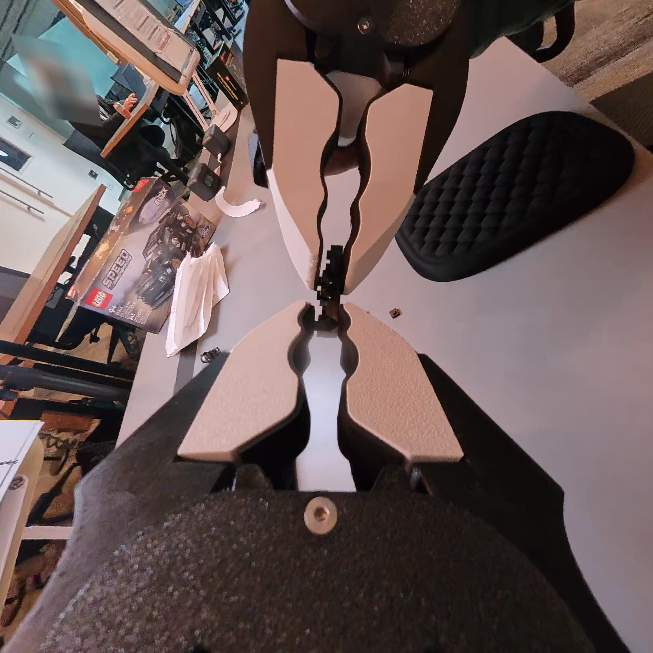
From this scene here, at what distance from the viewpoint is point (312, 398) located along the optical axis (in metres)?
0.300

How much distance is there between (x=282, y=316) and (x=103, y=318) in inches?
95.81

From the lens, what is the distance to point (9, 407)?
112.2 centimetres

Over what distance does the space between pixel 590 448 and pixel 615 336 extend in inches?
3.03

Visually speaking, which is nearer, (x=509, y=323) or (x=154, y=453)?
(x=154, y=453)

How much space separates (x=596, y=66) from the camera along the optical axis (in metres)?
1.034

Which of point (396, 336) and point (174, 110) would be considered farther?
point (174, 110)

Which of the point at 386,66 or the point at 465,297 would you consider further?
the point at 465,297

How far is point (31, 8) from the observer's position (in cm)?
372.8

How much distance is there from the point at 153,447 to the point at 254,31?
15.0 centimetres

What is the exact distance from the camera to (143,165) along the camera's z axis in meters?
3.047

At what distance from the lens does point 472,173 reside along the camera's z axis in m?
0.274

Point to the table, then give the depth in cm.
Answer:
[494,353], 22.1 cm

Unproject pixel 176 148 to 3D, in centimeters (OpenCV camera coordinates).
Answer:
(-198.8, -235.8, 362.8)

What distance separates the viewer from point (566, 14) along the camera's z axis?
26.45 inches

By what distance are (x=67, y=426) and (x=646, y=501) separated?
2.852 meters

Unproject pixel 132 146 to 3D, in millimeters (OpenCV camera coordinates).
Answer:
(-1958, -1818, 2765)

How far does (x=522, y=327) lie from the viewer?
0.218 metres
